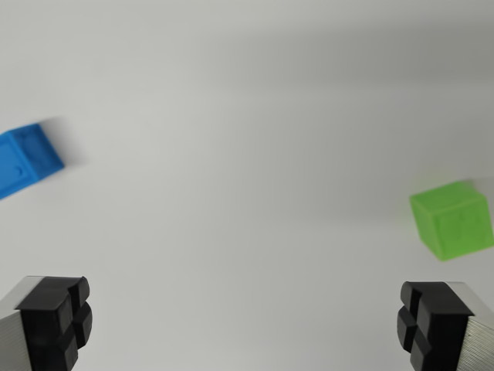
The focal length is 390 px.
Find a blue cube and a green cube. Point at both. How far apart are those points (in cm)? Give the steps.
Blue cube: pixel (24, 161), depth ≈ 37.7 cm
Green cube: pixel (455, 219), depth ≈ 36.6 cm
Offset across the image ≈ 41.0 cm
Depth offset = 37.7 - 36.6 = 1.1 cm
Straight-line distance = √(offset across the image² + depth offset²) = √(41.0² + 1.1²) = 41.0 cm
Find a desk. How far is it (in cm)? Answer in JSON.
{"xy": [247, 140], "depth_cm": 41.2}
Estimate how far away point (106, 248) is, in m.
0.454
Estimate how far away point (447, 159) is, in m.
0.410
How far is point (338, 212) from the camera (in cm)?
43.0
